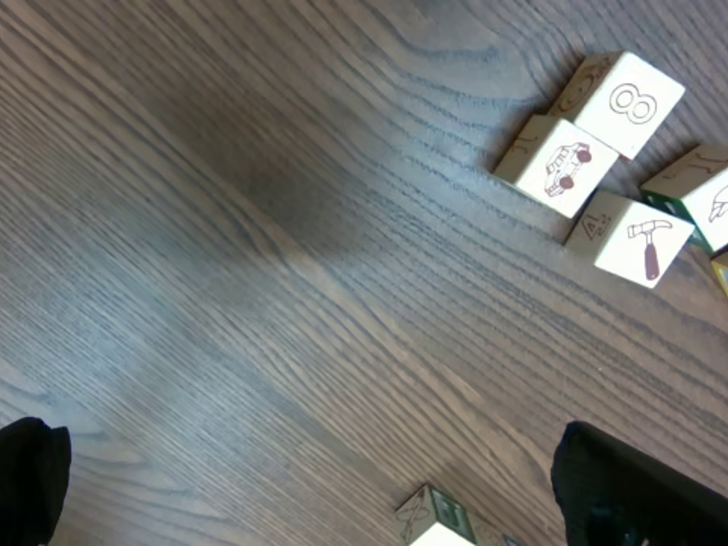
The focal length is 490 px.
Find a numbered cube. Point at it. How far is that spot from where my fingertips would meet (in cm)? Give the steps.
Where the fingertips would meet: pixel (289, 448), depth ≈ 9.5 cm
Numbered cube: pixel (621, 96), depth ≈ 18.6 cm
Forward = object depth − fingertip depth = 18.6 − 9.5 = 9.1 cm
Right of the fingertips ≈ 12.5 cm
Down from the fingertips ≈ -10.1 cm
Straight-line distance = √(forward² + right² + down²) = √(9.1² + 12.5² + (-10.1)²) = 18.5 cm
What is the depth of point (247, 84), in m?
0.22
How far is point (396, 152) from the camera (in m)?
0.23
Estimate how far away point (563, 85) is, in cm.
21.3
